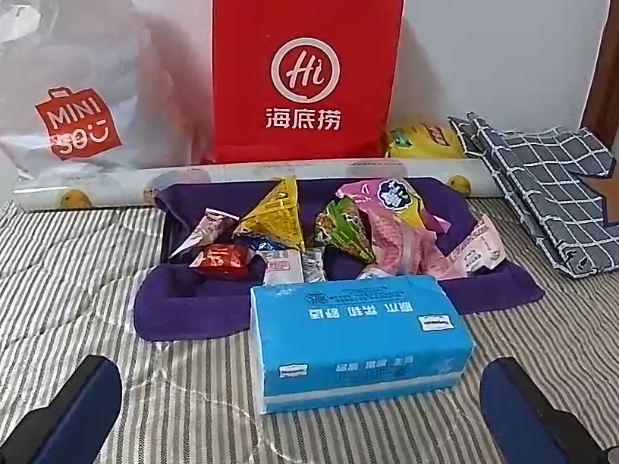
Would a gripper entering from the right border of the photo reach the cloth at (180, 302) sooner than one entering from the left border?
Answer:
No.
Is the horizontal gap from the cloth at (180, 302) to the left edge bigger than half the image width?
Answer:
No.
